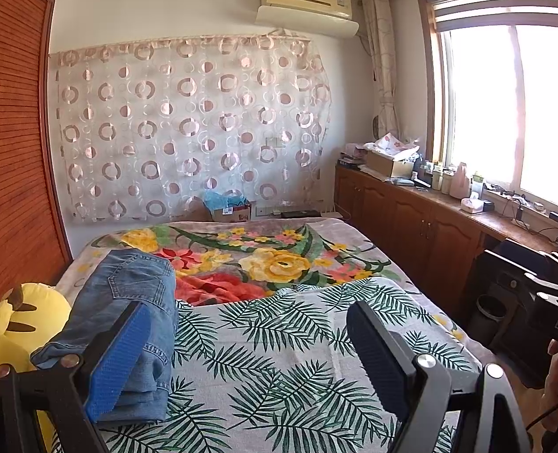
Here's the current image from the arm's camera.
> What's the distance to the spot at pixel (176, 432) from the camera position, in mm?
Looks like 245 mm.
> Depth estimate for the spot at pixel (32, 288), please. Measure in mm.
462 mm, roughly.
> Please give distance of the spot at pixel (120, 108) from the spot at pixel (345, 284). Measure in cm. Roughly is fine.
Close to 191 cm.
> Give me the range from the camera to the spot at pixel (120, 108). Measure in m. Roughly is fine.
Its depth is about 1.60 m.
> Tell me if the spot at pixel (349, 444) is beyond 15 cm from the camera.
yep
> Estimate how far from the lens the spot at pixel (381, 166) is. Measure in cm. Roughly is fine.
182 cm or so.
